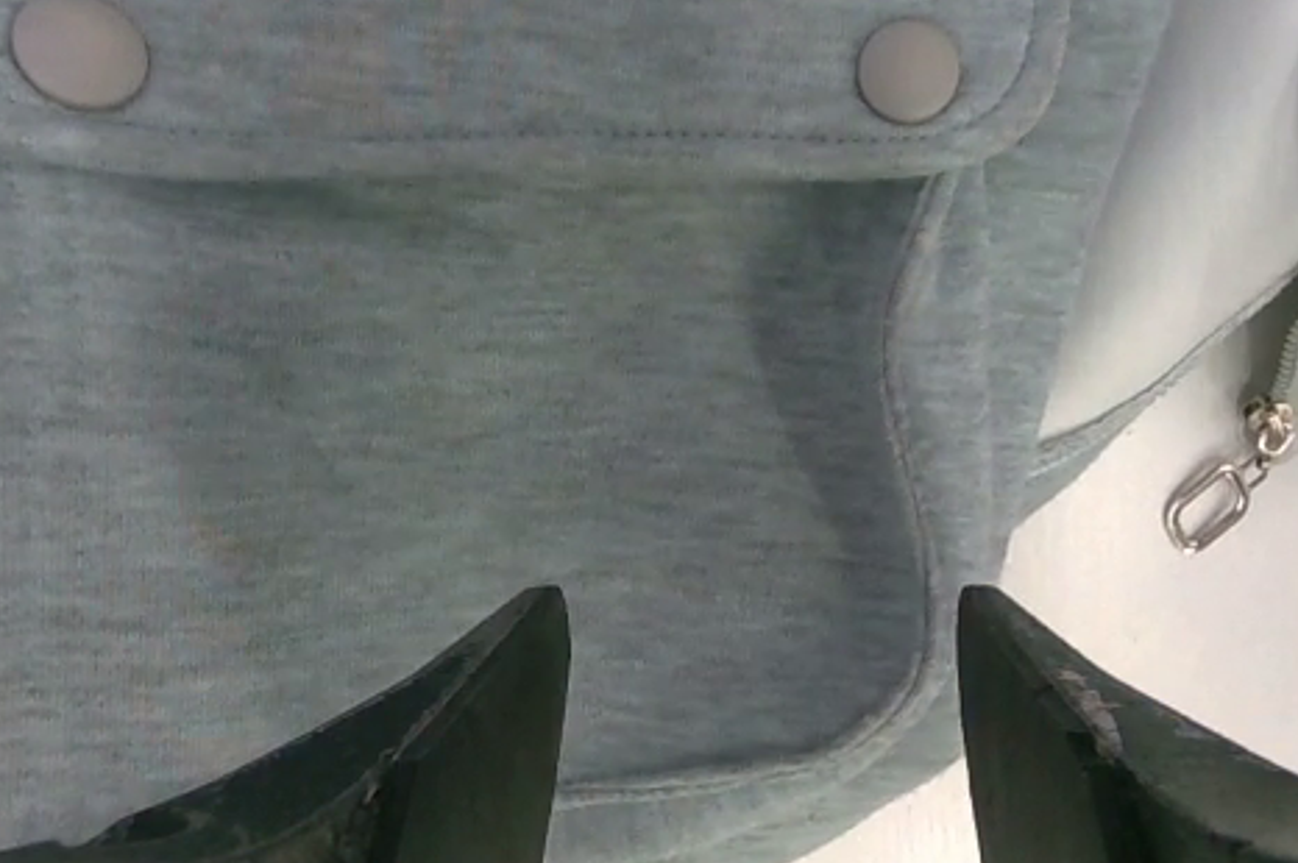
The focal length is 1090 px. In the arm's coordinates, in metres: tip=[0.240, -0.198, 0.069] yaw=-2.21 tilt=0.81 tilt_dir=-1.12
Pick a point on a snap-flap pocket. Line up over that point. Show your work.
Snap-flap pocket: at (427, 502)
Spot straight below the gripper: (627, 527)
Gap right in the picture ≈ -0.034 m
Gap up in the picture ≈ 0.007 m
Picture right, in the arm's axes = (cos(yaw), sin(yaw)) = (cos(-2.21), sin(-2.21)) = (-0.597, -0.803)
Picture up, in the arm's axes = (-sin(yaw), cos(yaw)) = (0.803, -0.597)
Move = gap right * picture right + gap up * picture up = -0.034 * (-0.597, -0.803) + 0.007 * (0.803, -0.597) = (0.026, 0.023) m
New position = tip + move = (0.240, -0.198) + (0.026, 0.023) = (0.266, -0.175) m
Distance to move = sqrt(0.026^2 + 0.023^2) = 0.035 m
Lined up to begin with (within 0.02 m)? 0.035 >= 0.02, so no
